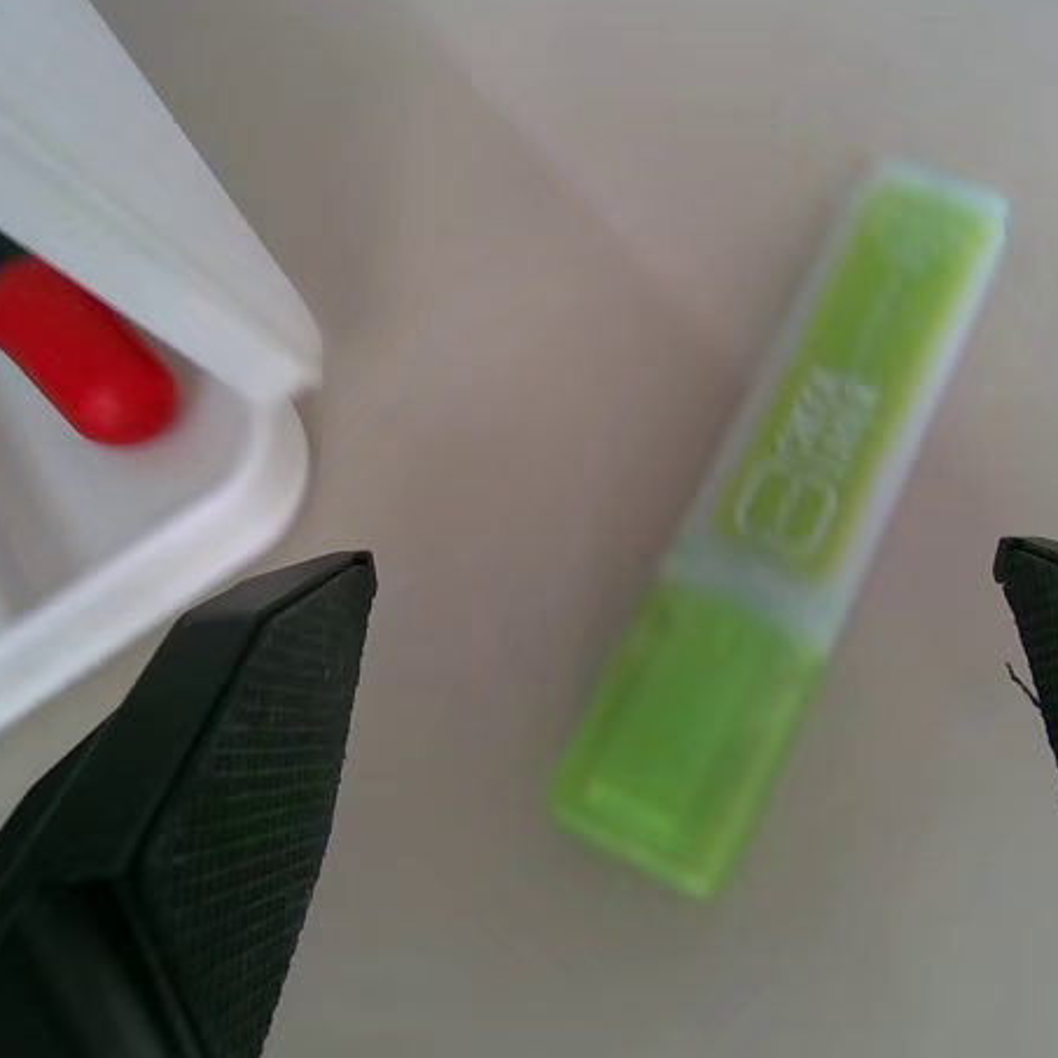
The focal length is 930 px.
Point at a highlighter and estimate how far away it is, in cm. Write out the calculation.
Pixel: (783, 545)
Edge pixels: (705, 482), (869, 556)
Size in the image = √((869 - 705)² + (556 - 482)²) = 180 px
Physical size ≈ 3.0 cm
Distance from the camera = focal length × physical size / size in the image = 930 × 3.0 / 180 = 15.5 cm
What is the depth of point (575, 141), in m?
0.200
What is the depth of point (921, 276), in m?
0.165
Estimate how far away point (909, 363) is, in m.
0.159
